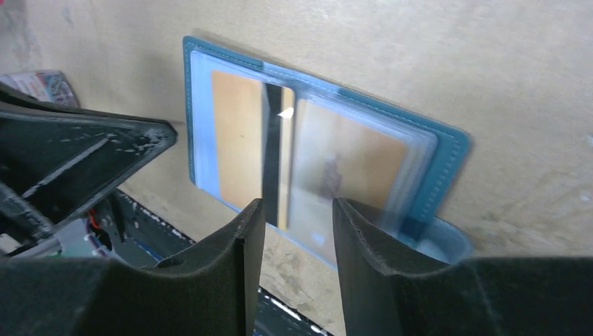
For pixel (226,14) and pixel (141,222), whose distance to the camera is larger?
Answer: Of pixel (226,14) and pixel (141,222), the one with the larger depth is pixel (141,222).
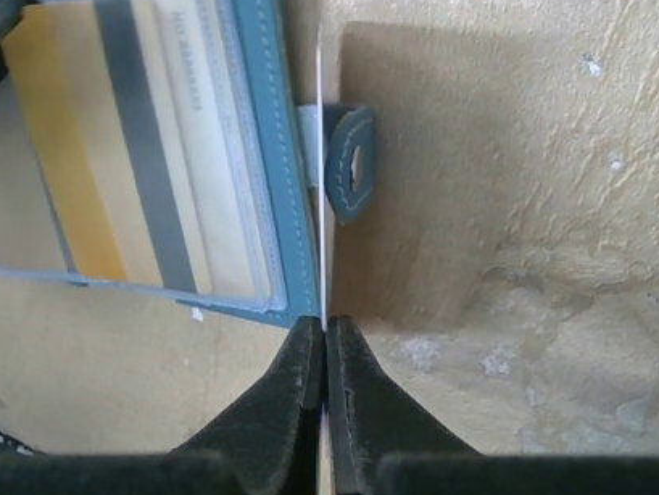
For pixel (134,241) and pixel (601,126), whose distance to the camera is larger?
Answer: Of pixel (134,241) and pixel (601,126), the one with the larger depth is pixel (134,241).
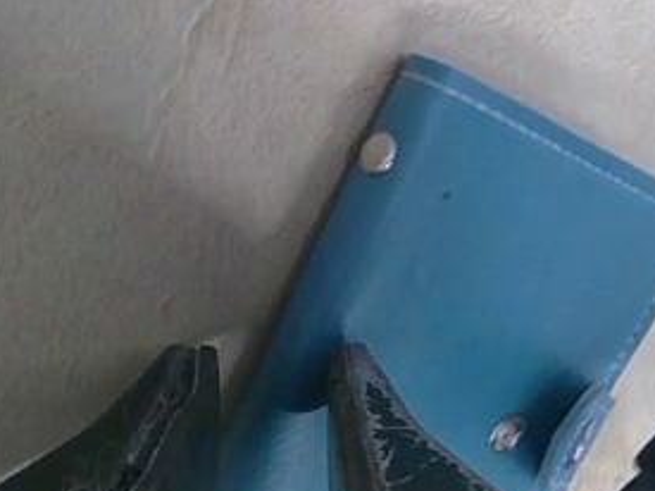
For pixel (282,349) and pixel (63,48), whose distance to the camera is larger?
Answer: Of pixel (282,349) and pixel (63,48), the one with the larger depth is pixel (282,349).
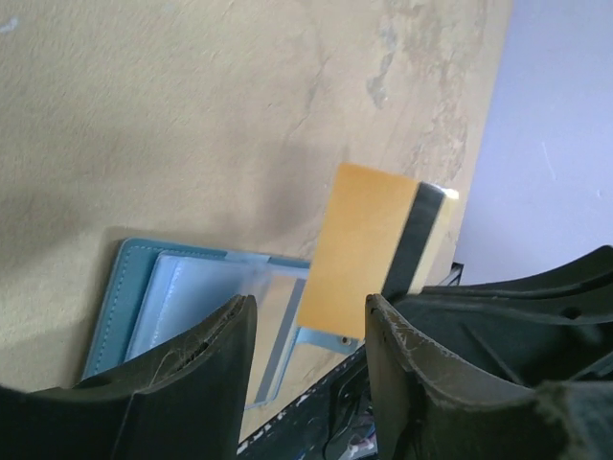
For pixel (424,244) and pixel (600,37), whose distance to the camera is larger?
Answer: Of pixel (424,244) and pixel (600,37), the one with the larger depth is pixel (600,37).
